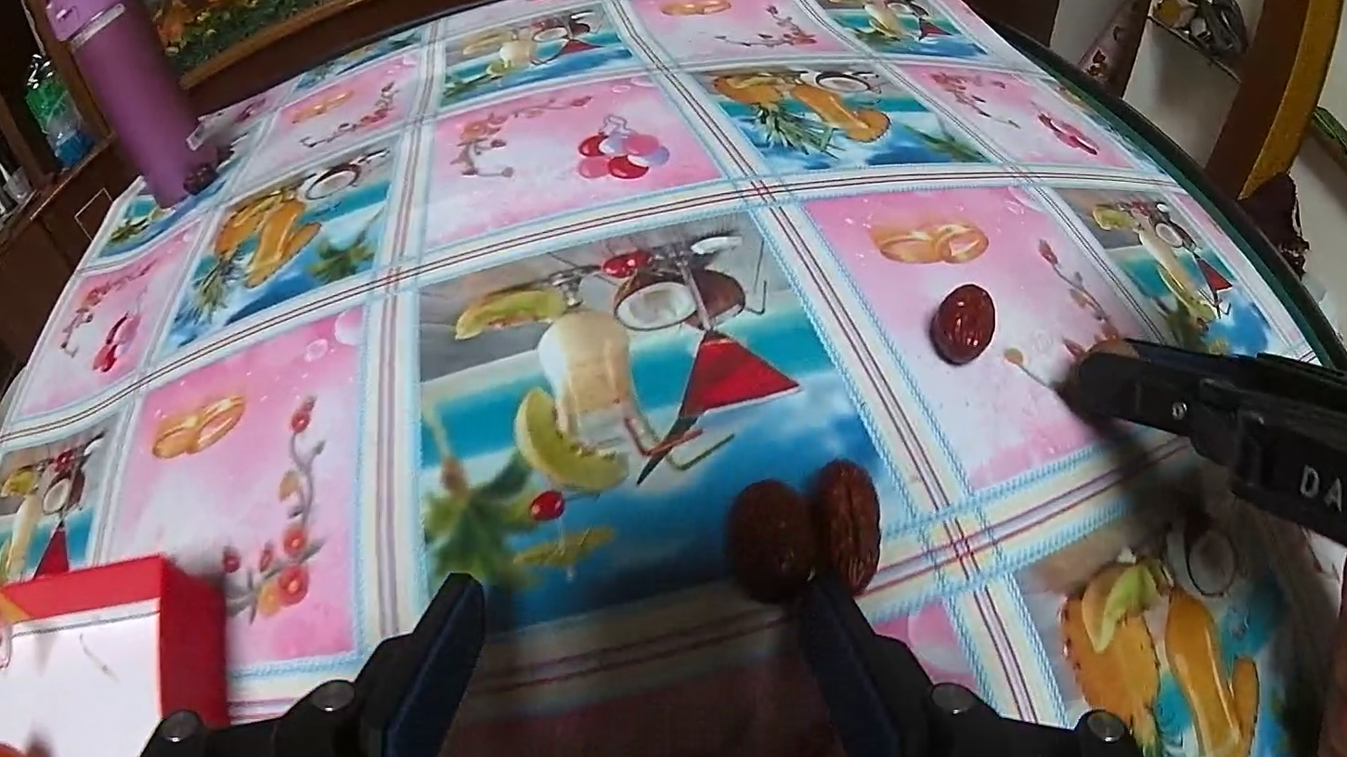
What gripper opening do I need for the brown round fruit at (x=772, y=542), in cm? 2 centimetres.
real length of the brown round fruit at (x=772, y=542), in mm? 26 millimetres.
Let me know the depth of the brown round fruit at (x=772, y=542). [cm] 11 centimetres.
